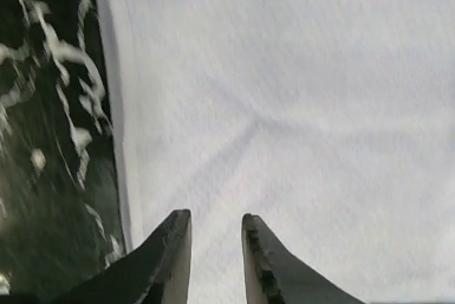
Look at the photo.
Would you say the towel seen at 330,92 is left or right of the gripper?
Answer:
It's right for the towel seen at 330,92.
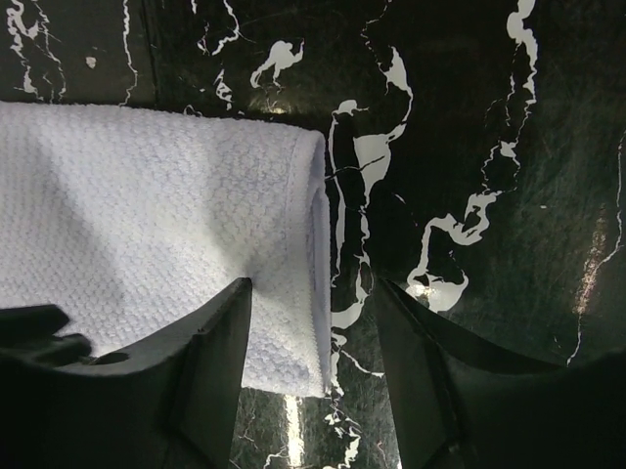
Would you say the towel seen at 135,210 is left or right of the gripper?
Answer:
It's left for the towel seen at 135,210.
